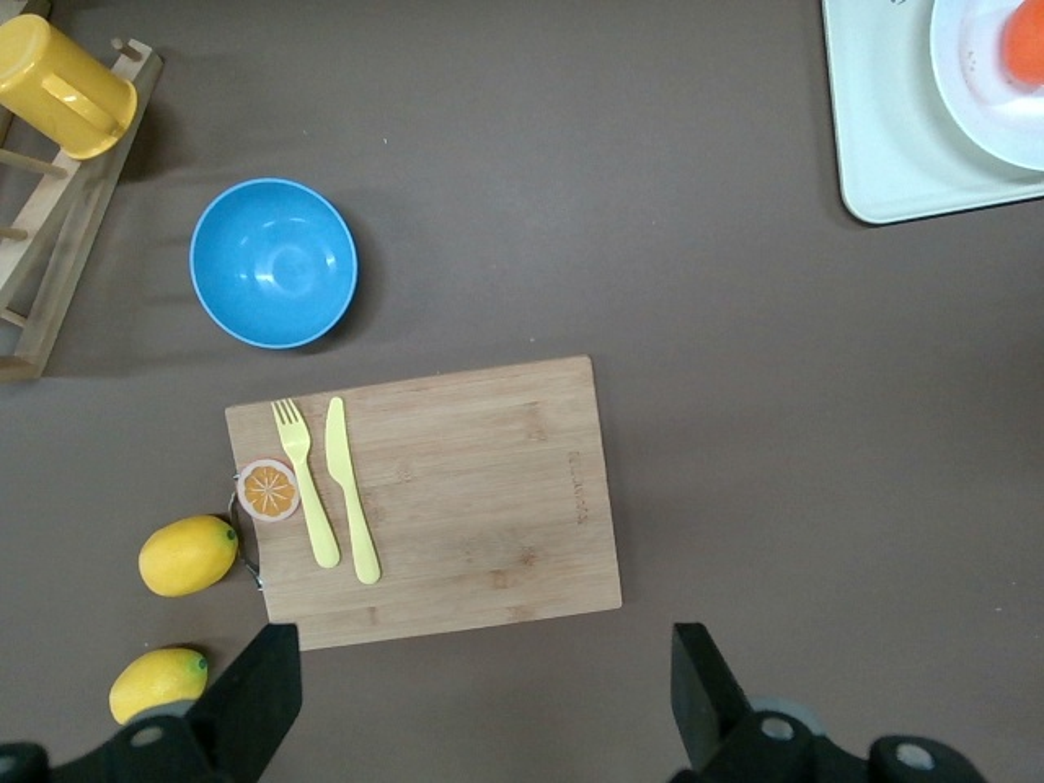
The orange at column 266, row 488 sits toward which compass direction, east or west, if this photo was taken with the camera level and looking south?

East

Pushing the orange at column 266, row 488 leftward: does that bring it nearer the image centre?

No

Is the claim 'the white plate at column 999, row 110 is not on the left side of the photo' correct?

Yes

